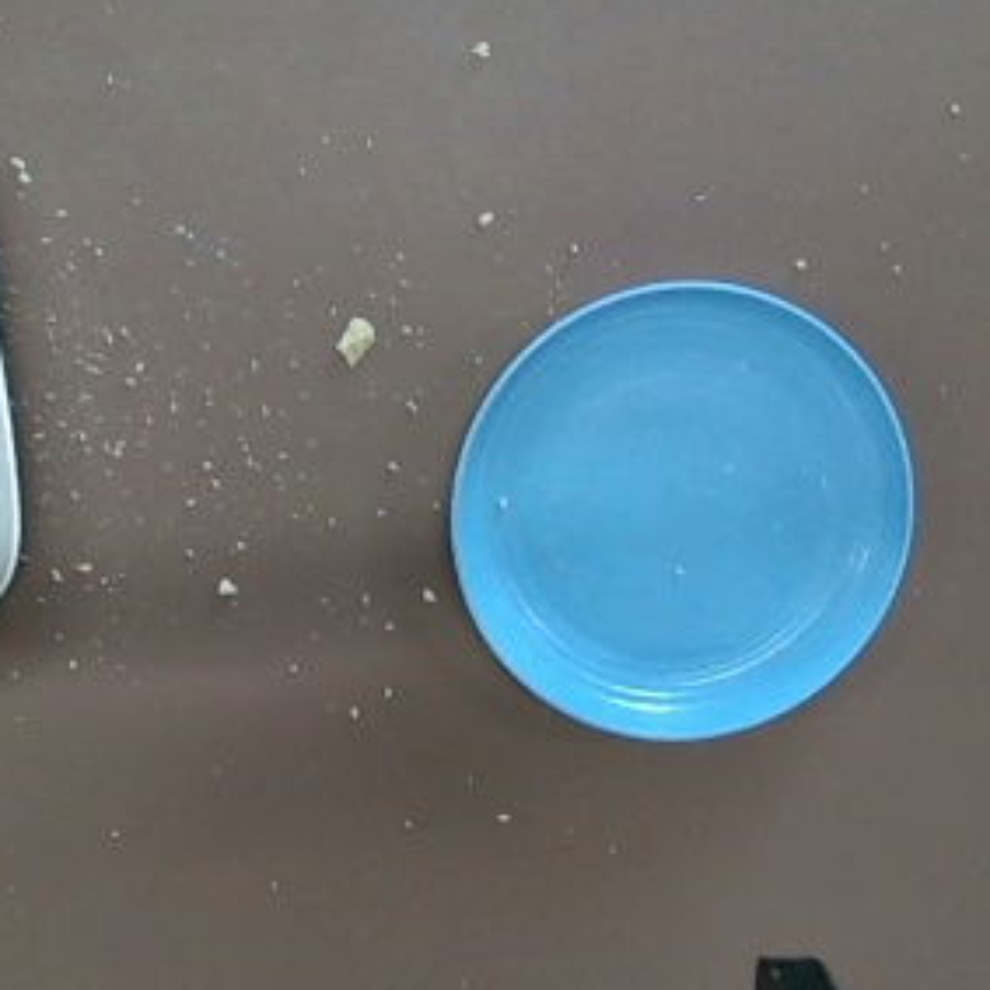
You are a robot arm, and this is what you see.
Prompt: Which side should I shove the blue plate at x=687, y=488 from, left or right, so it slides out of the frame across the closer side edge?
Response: Left.

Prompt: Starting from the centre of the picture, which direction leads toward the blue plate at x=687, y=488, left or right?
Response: Right.

